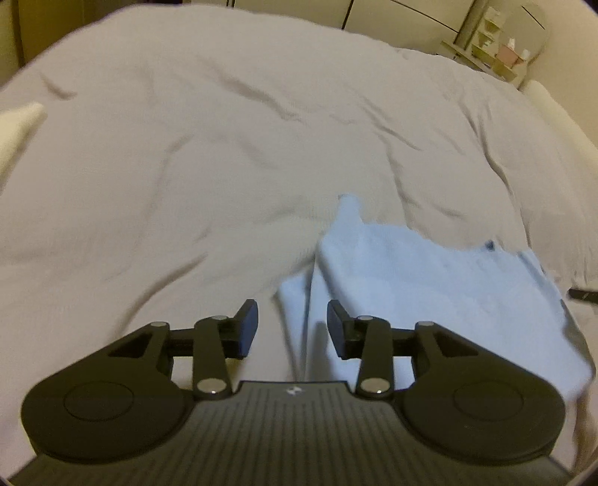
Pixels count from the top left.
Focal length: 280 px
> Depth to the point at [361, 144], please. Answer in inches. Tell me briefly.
Approximately 14.1 inches.
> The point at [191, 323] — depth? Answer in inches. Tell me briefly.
Its depth is about 7.2 inches.
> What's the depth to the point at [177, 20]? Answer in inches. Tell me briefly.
The depth is 21.9 inches.
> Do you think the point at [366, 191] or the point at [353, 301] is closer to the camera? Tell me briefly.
The point at [353, 301], by the look of it.
